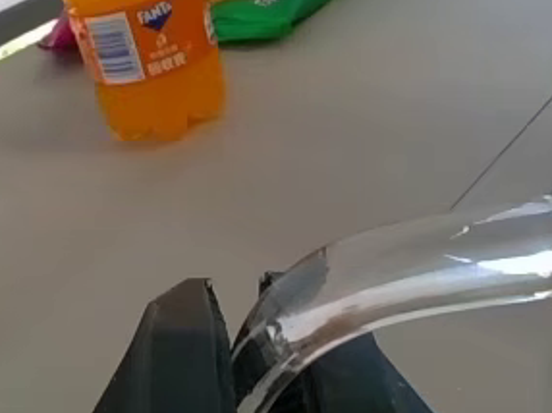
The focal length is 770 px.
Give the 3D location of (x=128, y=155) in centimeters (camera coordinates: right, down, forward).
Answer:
(-7.7, -2.6, 38.8)

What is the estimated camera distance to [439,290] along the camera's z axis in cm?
8.3

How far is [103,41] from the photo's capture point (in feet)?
1.196

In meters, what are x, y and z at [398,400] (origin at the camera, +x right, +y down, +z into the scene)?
(0.011, 0.018, 0.072)

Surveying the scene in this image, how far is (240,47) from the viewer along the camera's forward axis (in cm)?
49.0

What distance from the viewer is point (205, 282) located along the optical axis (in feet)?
0.278

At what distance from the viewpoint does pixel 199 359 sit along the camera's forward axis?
0.239ft

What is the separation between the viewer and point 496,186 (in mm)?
282

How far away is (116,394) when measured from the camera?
0.071 meters

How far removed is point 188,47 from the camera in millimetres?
373

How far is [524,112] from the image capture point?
33.5 centimetres
